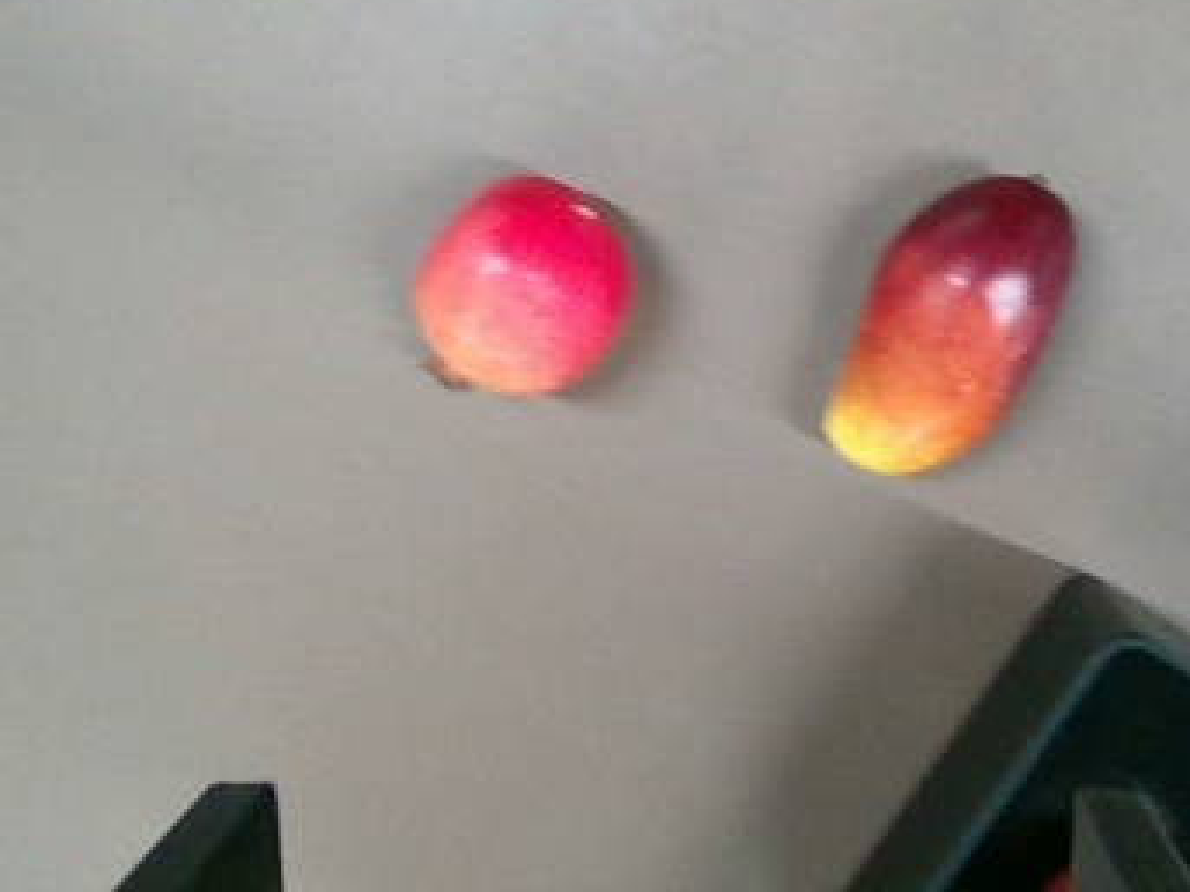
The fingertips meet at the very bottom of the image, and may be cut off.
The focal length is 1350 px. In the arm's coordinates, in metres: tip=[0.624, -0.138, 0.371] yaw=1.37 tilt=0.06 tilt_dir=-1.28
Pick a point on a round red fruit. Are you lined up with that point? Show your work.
Round red fruit: pixel (529, 268)
Spot straight below the gripper: (784, 399)
Error right in the image ≈ -0.084 m
Error up in the image ≈ 0.056 m
Image right, in the arm's axes = (cos(yaw), sin(yaw)) = (cos(1.37), sin(1.37)) = (0.199, 0.980)
Image up, in the arm's axes = (-sin(yaw), cos(yaw)) = (-0.980, 0.199)
Move = error right × image right + error up × image up = -0.084 × (0.199, 0.980) + 0.056 × (-0.980, 0.199) = (-0.072, -0.071) m
Goal = tip + move = (0.624, -0.138) + (-0.072, -0.071) = (0.552, -0.209) m
Length of the move = √((-0.072)² + (-0.071)²) = 0.101 m
Lined up (within 0.02 m)? 0.101 ≥ 0.02, so no
